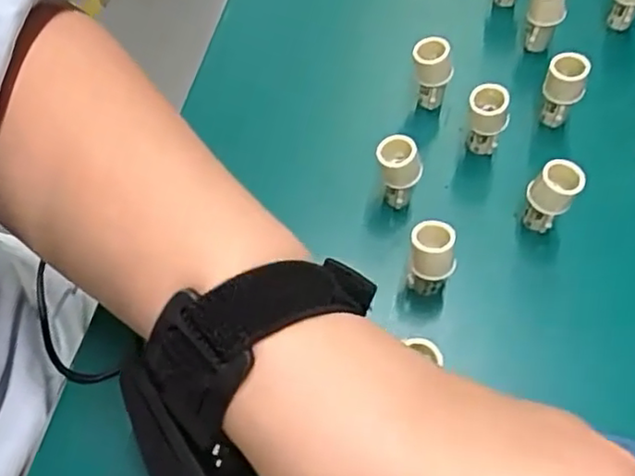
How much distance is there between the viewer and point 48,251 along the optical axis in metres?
0.240

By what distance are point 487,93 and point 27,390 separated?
0.271 meters

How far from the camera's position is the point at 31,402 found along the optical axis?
299 millimetres

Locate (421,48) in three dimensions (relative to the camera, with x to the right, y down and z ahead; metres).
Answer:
(0.055, -0.101, 0.335)

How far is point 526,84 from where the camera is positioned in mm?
373

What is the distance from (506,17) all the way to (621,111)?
10.0 centimetres

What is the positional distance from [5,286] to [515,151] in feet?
0.949

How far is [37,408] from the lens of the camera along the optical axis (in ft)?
0.980

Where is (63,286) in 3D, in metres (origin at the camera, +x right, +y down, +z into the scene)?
(-0.180, 0.034, 0.440)

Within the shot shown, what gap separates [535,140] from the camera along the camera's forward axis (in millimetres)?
363

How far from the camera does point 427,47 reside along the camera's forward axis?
337mm

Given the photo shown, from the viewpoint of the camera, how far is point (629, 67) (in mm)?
375

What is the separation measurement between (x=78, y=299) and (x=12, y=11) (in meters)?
0.262

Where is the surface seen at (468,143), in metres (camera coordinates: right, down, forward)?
(0.082, -0.053, 0.352)

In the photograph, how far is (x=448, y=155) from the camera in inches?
14.36

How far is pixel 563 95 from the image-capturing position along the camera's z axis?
1.091ft
